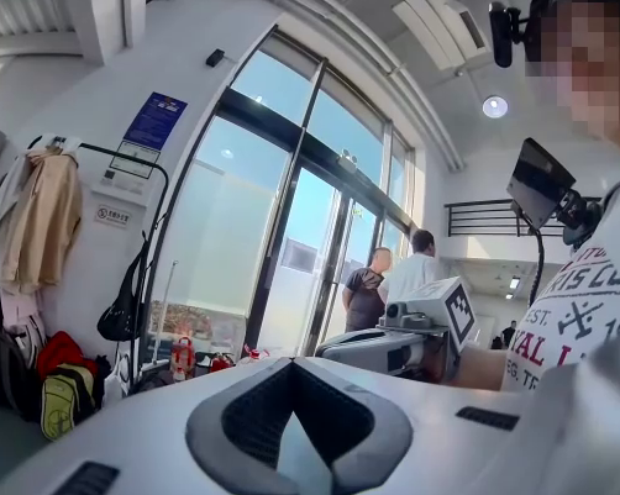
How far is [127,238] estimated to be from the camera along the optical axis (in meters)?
0.910

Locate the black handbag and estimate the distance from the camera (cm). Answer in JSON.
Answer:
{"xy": [124, 310], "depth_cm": 67.0}

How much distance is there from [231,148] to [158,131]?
0.760 meters

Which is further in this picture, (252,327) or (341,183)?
(341,183)

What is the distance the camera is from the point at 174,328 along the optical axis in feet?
4.321

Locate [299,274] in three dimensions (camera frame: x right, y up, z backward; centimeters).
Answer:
(-11.4, -30.0, -204.4)

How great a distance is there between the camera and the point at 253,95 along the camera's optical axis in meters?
1.694

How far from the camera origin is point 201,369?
43.63 inches

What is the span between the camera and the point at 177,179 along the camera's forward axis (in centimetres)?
125.5

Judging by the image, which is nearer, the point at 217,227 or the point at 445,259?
the point at 217,227

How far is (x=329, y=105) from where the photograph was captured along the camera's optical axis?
7.725 ft

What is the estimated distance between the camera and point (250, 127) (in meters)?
1.765

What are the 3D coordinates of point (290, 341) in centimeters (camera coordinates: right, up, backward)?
(-20.6, -107.8, -196.8)

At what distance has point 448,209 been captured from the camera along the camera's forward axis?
13.060 ft

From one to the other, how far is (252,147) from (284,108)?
25.70 inches

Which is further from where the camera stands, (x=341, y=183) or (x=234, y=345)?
(x=341, y=183)

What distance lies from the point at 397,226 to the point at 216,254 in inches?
115.25

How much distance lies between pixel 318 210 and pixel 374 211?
3.534 feet
